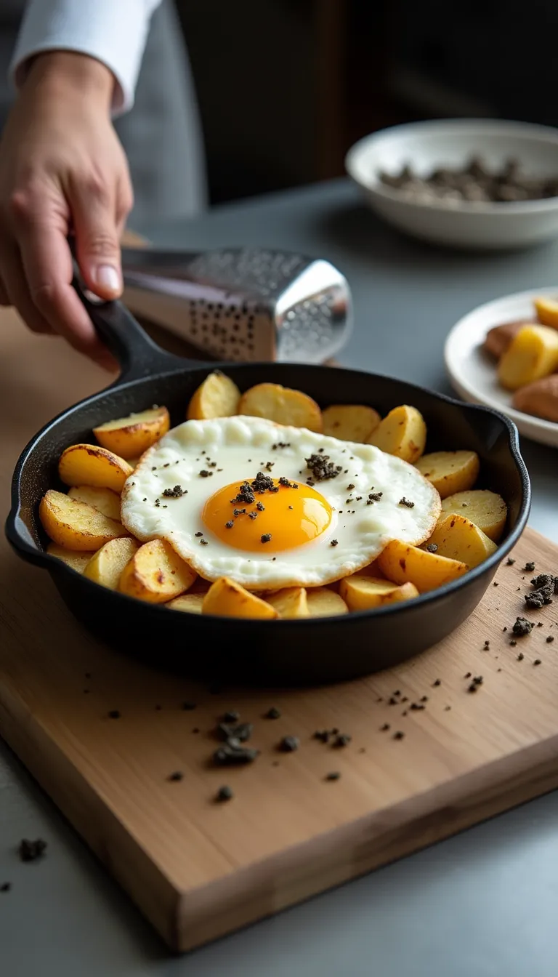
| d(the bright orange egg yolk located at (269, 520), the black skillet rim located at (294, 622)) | 9.1 centimeters |
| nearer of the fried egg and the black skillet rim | the black skillet rim |
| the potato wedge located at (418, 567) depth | 63.4 centimeters |
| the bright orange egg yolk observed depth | 66.6 centimeters |
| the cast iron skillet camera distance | 59.0 centimeters |
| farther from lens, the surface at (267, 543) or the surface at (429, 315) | the surface at (429, 315) |
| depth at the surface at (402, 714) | 61.5 centimeters |
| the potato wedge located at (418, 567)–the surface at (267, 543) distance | 6.6 centimeters |
